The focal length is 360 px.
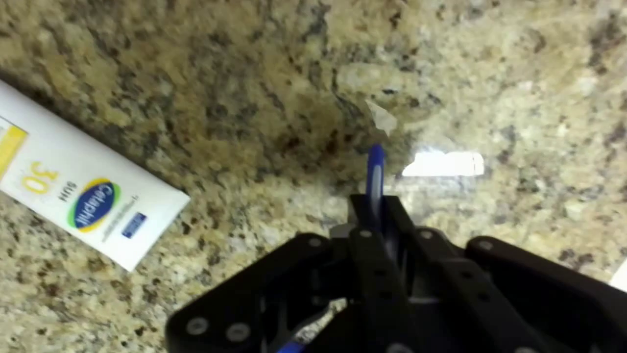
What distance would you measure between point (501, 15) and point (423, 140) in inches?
2.70

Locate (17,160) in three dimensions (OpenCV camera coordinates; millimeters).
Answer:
(-143, -9, 174)

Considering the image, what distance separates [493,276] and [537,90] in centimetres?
11.6

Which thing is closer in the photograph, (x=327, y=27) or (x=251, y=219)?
(x=327, y=27)

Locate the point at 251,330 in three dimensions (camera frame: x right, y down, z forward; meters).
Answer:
(-0.015, 0.036, 0.085)

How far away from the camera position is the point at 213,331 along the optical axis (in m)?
0.08

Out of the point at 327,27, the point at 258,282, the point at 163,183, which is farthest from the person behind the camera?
the point at 163,183

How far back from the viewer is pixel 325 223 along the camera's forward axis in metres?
0.21

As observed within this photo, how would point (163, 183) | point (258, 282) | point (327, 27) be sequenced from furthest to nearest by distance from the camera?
point (163, 183) → point (327, 27) → point (258, 282)

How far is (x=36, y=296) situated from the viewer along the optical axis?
22.0 centimetres

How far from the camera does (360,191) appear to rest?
200mm

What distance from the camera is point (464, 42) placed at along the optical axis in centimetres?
17.5

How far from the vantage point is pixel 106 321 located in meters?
0.23

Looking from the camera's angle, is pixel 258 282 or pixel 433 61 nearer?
pixel 258 282

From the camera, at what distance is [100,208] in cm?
19.2

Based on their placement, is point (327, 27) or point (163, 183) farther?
point (163, 183)

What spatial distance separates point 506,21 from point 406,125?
6.6 cm

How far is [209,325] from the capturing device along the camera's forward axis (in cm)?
8.3

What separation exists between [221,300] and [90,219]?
0.461 ft

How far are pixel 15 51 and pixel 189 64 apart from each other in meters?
0.09

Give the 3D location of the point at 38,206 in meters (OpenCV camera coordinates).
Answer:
(-0.142, 0.015, 0.186)

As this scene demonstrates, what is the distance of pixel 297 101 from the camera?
0.606 feet

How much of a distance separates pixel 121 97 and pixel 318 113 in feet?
0.33
